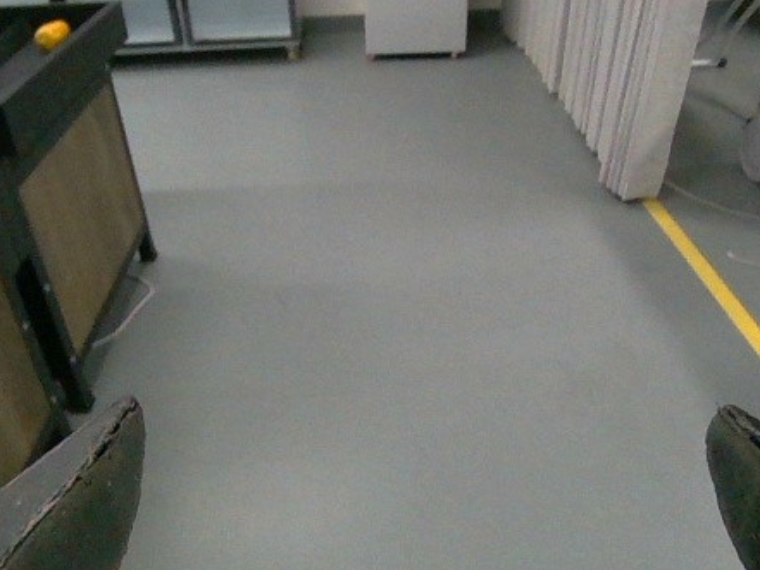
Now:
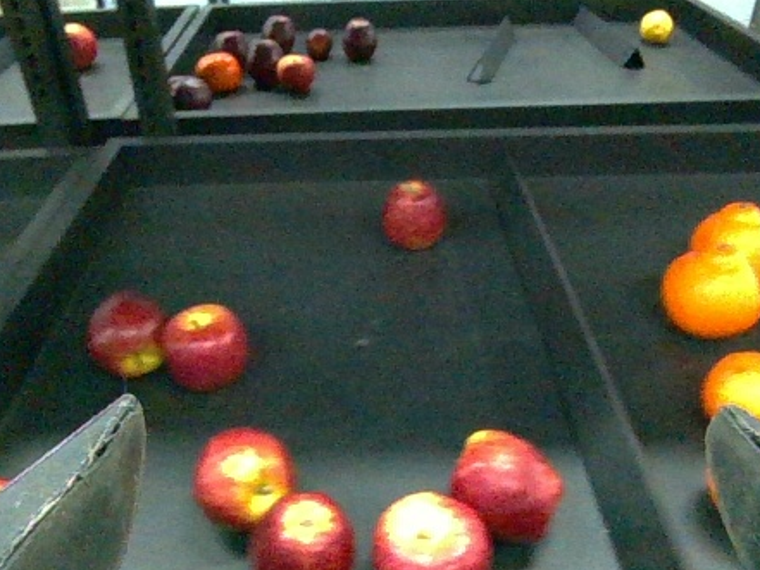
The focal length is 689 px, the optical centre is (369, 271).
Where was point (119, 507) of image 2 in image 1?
on the gripper
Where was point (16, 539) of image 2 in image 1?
on the gripper
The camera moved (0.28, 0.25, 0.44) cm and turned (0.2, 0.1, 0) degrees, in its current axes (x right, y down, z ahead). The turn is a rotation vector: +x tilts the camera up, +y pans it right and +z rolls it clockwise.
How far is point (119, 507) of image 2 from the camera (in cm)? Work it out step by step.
In image 1: it moves with the camera, so can't triangulate
Depth by eye ≈ 8.9 cm
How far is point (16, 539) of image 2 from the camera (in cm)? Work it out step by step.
In image 1: it moves with the camera, so can't triangulate
Depth by eye ≈ 7.0 cm
